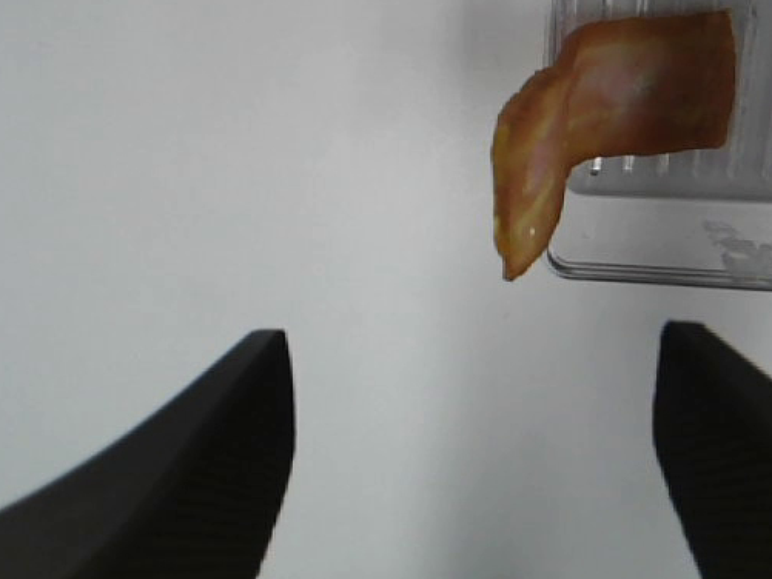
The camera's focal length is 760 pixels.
Is the bacon strip at <635, 87> beyond where the jaws end up after a 7.7 centimeters advance along their pointing direction? (yes/no) Yes
Which way is the bacon strip at <635, 87> from the fingertips, left or right, and how far? I need it in centimetres. A rough figure will do. 5 centimeters to the right
